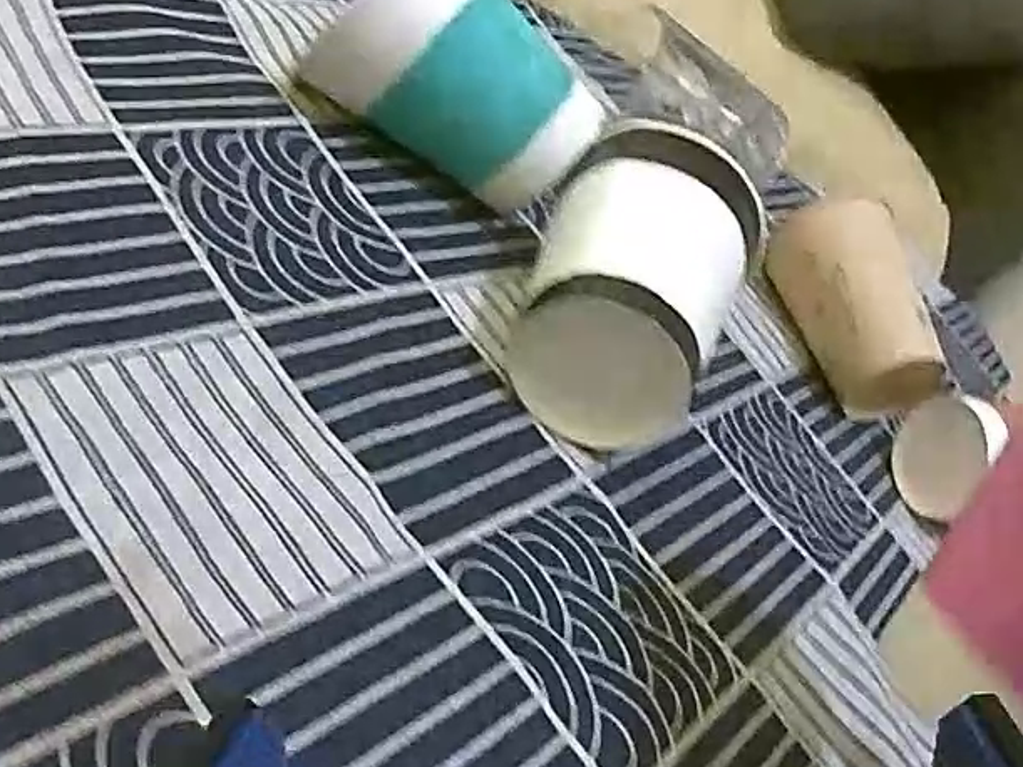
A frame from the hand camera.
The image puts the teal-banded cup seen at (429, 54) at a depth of 12.1 in.
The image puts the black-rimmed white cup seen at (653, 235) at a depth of 11.9 in.
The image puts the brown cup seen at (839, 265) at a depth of 17.7 in.
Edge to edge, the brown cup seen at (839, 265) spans 2.3 in.
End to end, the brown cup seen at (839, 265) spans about 4.0 in.
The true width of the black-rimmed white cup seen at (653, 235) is 2.2 in.
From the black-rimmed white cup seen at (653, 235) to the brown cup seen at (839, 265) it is 6.8 in.
